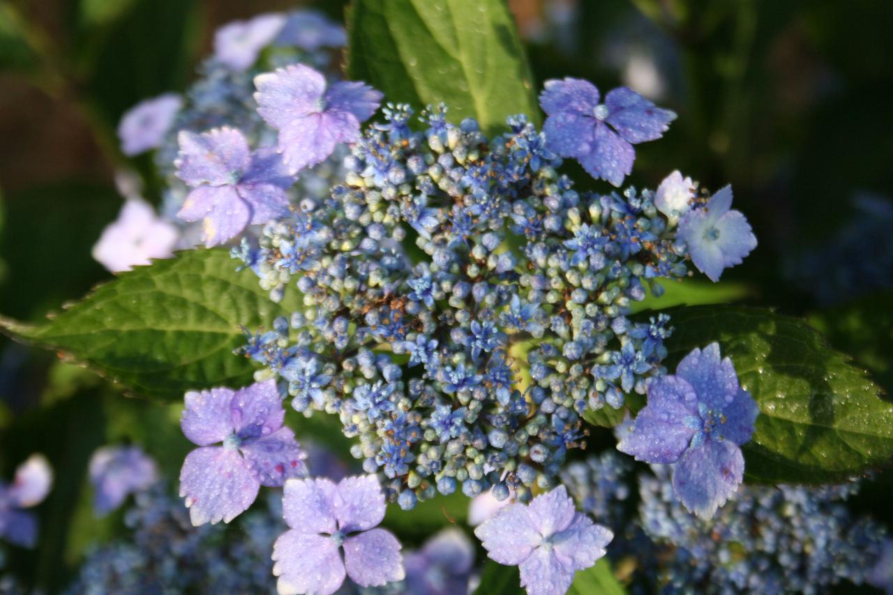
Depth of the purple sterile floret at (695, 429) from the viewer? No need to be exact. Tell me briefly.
0.28 meters from the camera.
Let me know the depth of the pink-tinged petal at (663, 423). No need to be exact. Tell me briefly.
Depth: 0.28 meters.
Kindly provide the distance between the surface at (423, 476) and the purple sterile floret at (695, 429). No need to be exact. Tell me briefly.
0.06 meters
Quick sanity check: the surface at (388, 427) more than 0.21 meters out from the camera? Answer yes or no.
Yes
